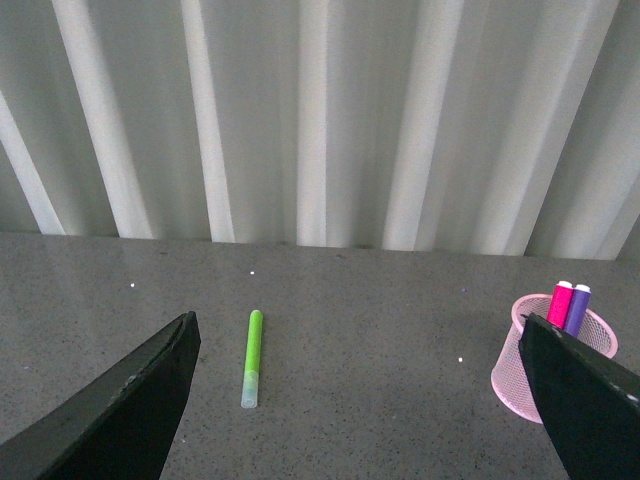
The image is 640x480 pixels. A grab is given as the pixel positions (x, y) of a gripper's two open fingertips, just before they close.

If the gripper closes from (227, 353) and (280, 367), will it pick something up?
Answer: Yes

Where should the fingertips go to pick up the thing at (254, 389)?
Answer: [[237, 356], [270, 355]]

